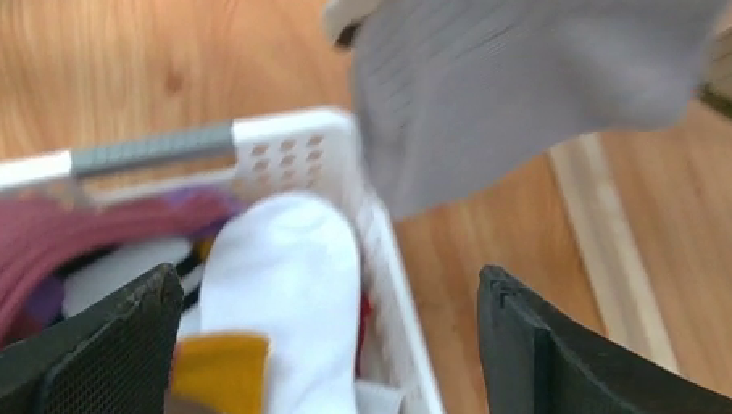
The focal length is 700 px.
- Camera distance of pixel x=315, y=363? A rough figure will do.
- Approx. 33 centimeters
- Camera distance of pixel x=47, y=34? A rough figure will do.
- Approx. 46 centimeters
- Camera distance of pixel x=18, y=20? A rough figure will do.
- Approx. 46 centimeters
